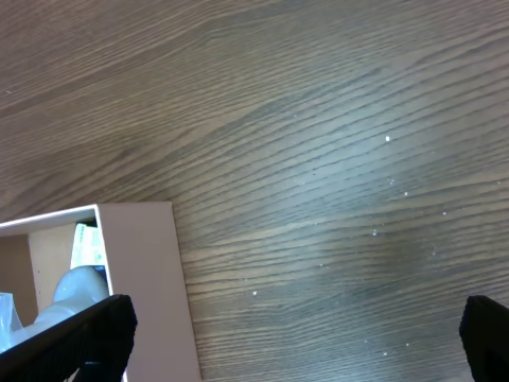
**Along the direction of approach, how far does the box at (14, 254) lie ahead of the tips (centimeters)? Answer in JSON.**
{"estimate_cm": 23.1}

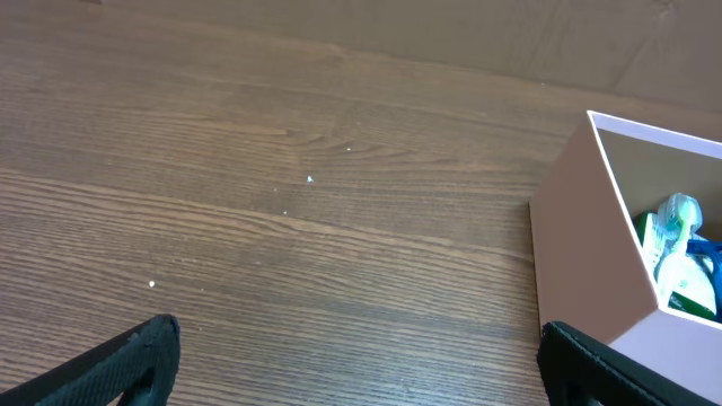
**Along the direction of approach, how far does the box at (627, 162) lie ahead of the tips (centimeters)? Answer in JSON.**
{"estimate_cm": 21.8}

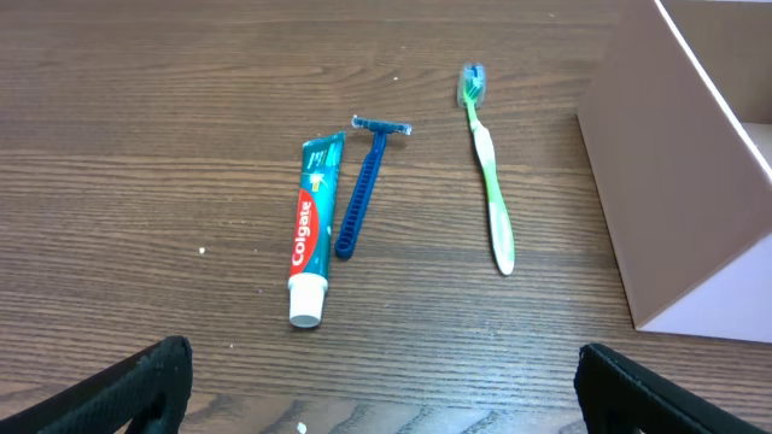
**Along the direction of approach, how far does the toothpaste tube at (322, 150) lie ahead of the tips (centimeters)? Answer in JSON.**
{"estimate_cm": 19.1}

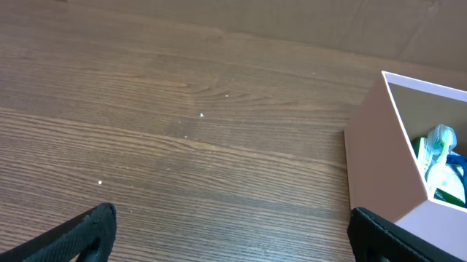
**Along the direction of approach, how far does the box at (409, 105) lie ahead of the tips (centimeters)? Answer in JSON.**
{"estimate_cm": 21.7}

